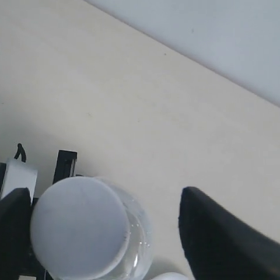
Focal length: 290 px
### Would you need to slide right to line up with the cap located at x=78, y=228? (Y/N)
N

